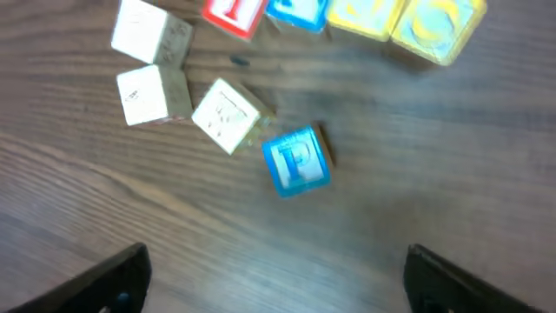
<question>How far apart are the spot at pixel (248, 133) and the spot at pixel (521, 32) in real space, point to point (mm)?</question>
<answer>148</answer>
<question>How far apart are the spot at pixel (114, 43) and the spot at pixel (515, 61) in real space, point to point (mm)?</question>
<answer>221</answer>
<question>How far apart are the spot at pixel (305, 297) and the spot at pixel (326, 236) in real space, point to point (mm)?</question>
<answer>47</answer>
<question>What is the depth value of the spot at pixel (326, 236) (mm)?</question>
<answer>179</answer>
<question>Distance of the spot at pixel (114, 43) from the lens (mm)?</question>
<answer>166</answer>
